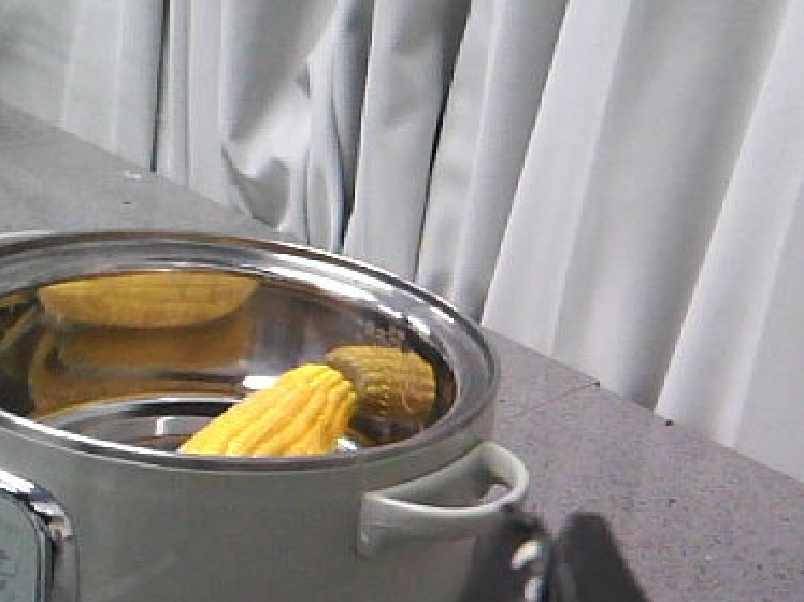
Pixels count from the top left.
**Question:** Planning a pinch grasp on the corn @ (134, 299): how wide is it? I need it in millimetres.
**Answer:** About 27 millimetres

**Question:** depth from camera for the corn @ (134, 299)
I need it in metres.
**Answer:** About 0.523 metres

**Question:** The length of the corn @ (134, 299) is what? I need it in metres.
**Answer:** About 0.098 metres

